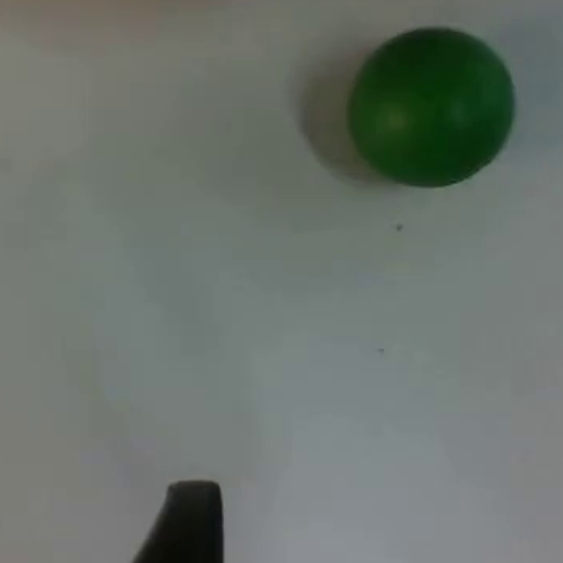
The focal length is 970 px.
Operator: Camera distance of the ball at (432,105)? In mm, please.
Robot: 247 mm from the camera.
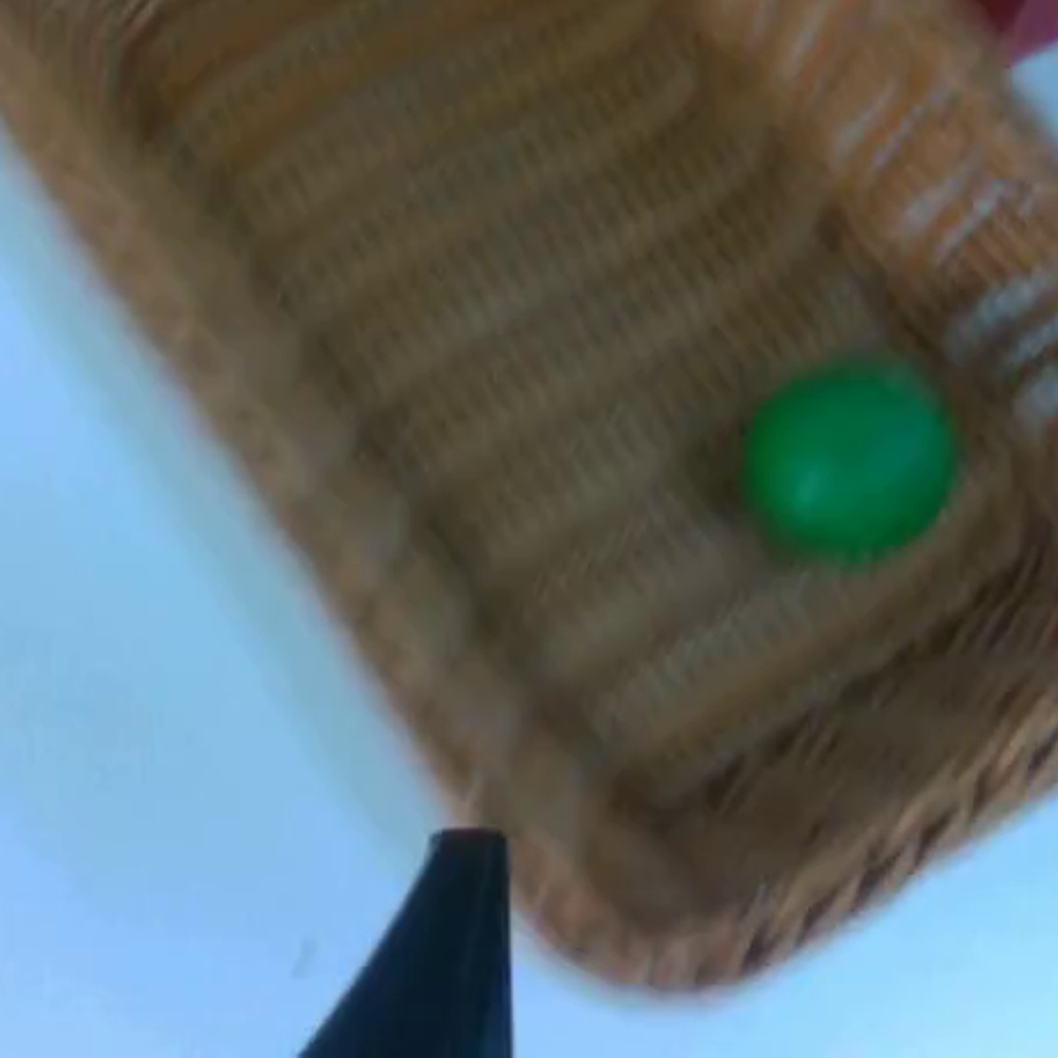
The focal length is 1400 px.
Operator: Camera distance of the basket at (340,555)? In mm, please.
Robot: 274 mm from the camera.
